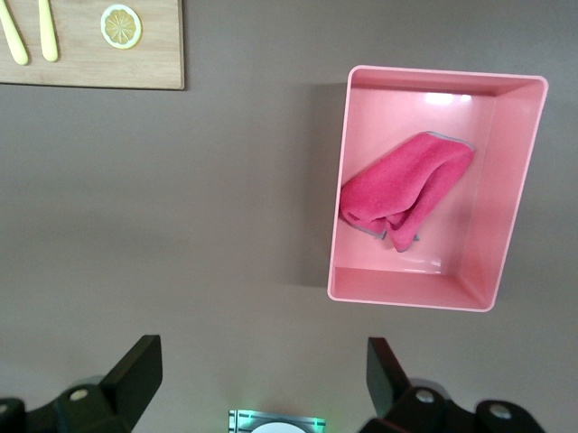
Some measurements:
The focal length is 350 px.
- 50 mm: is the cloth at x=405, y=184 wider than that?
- Yes.
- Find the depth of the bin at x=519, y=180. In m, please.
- The bin at x=519, y=180 sits about 0.458 m away.
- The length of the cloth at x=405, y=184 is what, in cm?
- I'd guess 18.1 cm.
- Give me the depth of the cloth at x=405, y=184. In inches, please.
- 20.7 in, roughly.
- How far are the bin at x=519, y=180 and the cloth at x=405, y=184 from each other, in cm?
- I get 14.6 cm.
